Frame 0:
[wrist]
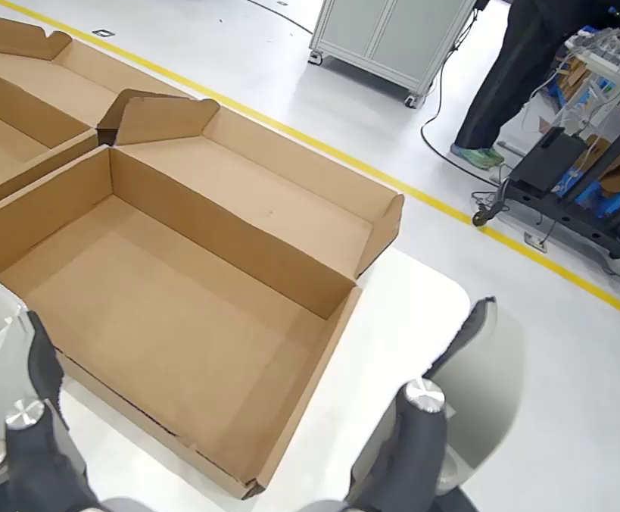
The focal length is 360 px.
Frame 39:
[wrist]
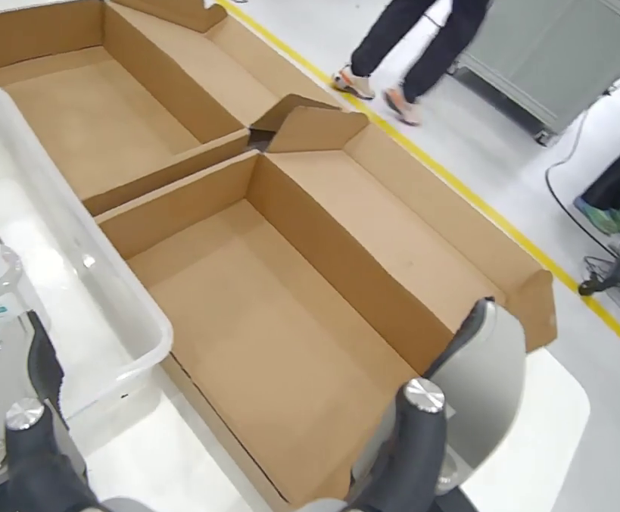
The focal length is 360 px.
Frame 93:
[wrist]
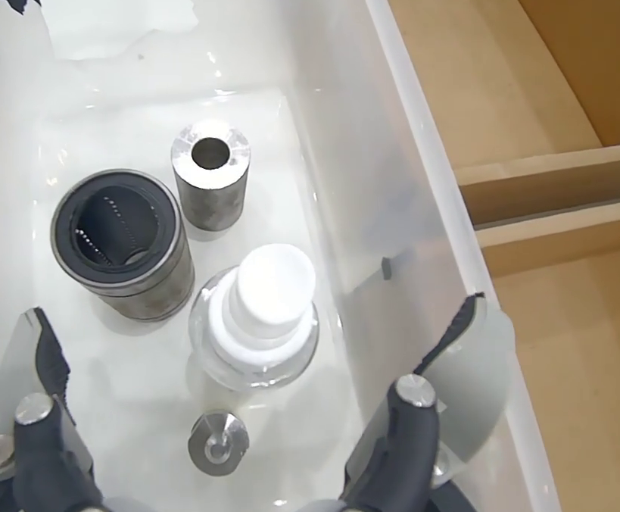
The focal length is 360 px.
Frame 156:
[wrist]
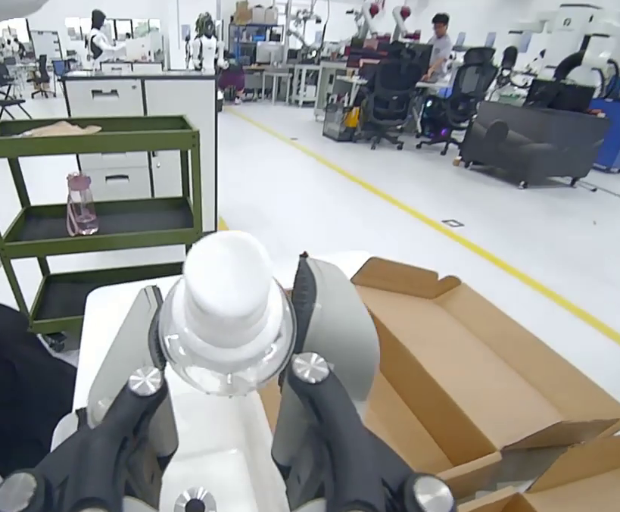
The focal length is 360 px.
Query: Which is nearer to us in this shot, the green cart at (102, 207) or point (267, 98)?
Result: The green cart at (102, 207)
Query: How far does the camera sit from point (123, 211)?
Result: 51.7 inches
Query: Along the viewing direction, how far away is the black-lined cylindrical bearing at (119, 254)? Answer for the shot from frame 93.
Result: 7.1 inches
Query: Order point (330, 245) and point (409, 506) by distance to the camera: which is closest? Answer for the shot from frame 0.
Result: Point (409, 506)
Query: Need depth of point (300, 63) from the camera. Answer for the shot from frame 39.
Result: 77.6 inches
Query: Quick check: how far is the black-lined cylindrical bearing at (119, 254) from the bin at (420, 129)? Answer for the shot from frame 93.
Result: 6.0 inches
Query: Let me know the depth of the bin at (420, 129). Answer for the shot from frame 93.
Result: 5.5 inches
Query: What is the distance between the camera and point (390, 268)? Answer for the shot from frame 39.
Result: 14.8 inches
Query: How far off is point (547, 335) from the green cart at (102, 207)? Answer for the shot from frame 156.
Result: 73.0 inches
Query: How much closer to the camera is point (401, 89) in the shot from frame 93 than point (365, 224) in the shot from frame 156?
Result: 88.0 inches
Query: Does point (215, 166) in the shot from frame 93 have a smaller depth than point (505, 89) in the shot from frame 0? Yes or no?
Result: Yes
